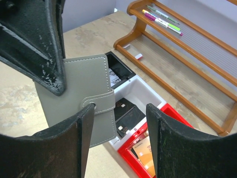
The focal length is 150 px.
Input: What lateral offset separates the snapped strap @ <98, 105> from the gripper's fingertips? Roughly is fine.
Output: left: 1 inch
